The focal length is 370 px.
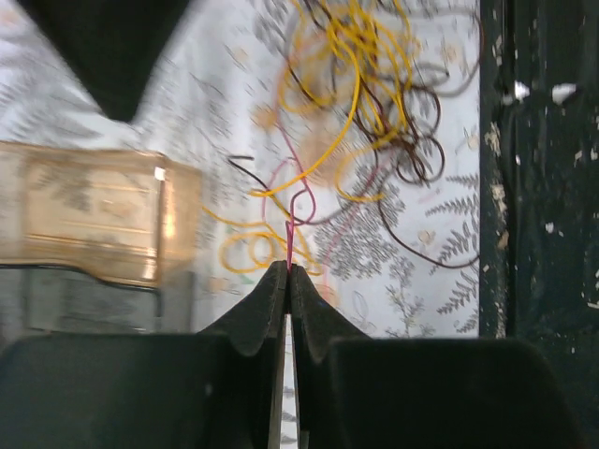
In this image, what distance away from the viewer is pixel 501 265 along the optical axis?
10.40 inches

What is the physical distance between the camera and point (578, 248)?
254 millimetres

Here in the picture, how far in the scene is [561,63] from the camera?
0.245 meters

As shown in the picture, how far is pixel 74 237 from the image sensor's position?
295 millimetres

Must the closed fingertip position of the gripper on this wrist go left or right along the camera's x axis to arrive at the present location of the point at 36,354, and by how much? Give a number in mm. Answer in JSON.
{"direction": "left", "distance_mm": 22}

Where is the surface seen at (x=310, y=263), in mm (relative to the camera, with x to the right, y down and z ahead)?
(13, 26, 273)

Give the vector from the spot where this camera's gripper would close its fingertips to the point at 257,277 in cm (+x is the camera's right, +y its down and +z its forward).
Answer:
(-2.5, 1.9, 13.0)

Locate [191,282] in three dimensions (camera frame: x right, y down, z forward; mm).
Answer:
(-78, 43, 284)

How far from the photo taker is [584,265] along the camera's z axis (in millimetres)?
254

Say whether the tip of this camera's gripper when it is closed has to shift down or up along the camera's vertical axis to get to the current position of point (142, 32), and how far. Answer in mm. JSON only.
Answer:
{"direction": "up", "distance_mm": 77}

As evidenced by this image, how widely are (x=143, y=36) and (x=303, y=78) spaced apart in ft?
0.553

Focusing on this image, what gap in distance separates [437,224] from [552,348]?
0.124 m

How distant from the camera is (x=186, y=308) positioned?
0.937 feet

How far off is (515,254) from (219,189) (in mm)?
221

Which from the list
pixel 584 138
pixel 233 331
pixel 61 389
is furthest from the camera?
pixel 584 138

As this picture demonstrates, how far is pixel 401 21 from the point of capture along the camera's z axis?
253 millimetres

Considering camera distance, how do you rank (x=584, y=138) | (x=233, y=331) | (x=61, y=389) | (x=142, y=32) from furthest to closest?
(x=584, y=138) > (x=142, y=32) > (x=233, y=331) > (x=61, y=389)

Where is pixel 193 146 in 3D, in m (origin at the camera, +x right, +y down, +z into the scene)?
(-0.075, -0.062, 0.277)

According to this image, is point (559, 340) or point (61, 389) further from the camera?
point (559, 340)

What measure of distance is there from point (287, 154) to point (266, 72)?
0.203 ft

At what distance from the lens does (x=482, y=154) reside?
0.256 m

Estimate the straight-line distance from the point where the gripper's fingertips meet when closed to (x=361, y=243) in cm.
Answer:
13.0

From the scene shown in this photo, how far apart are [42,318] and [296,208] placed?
23.3 cm

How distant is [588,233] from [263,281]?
25.3 centimetres

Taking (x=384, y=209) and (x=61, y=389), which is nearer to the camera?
(x=61, y=389)

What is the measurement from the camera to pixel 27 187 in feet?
0.973
